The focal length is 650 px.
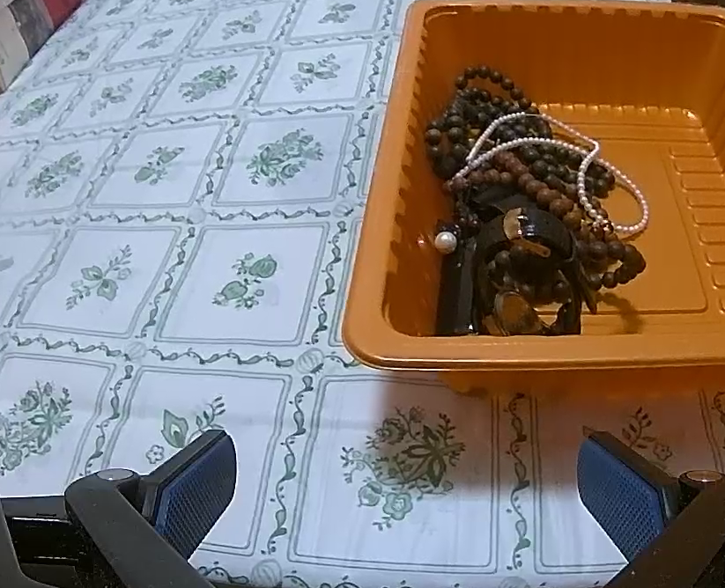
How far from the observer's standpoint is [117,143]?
1.451 feet

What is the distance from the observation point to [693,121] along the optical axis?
0.367m

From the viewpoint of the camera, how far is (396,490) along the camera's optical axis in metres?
0.239

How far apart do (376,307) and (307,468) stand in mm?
77

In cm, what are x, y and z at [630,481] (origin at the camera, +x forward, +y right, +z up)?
(9.9, 4.4, -3.1)

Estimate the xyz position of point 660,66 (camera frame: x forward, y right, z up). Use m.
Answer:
(0.362, 0.184, 0.142)

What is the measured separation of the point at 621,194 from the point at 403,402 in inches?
6.61

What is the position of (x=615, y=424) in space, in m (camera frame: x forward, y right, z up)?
(0.243, 0.099, -0.052)

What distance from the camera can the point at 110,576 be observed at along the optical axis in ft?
0.226

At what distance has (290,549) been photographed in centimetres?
22.8

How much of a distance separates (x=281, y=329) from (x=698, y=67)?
0.296m

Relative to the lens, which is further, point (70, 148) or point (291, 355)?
point (70, 148)

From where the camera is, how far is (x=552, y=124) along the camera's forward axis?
0.373 metres

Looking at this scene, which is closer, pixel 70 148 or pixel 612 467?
pixel 612 467

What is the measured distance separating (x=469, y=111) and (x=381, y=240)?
0.154 m

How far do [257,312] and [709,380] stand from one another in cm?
20.6

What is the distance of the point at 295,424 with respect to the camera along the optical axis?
10.41 inches

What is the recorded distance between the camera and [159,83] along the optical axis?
1.621ft

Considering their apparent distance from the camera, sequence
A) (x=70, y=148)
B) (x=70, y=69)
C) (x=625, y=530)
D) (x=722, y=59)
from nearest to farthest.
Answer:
(x=625, y=530) < (x=722, y=59) < (x=70, y=148) < (x=70, y=69)

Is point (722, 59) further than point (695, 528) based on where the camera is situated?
Yes

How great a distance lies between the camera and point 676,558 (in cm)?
6.6

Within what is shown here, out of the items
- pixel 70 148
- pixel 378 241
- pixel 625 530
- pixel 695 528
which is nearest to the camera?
pixel 695 528

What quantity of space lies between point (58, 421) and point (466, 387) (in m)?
0.186
